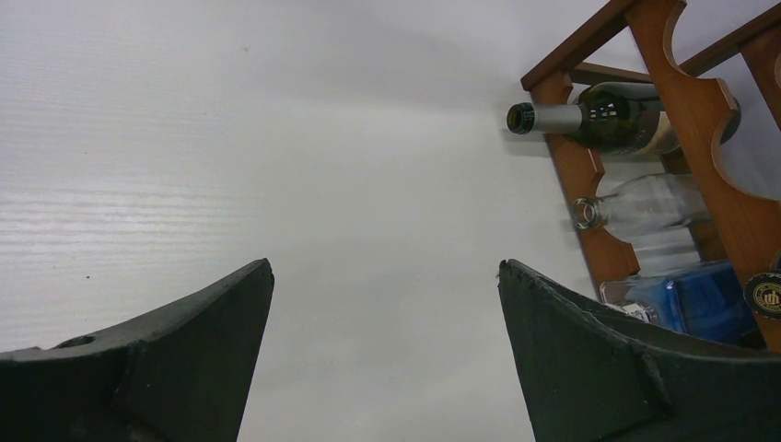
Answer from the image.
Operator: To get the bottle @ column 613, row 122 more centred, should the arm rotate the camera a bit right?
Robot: Yes.
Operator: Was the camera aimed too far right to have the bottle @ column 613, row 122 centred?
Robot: No.
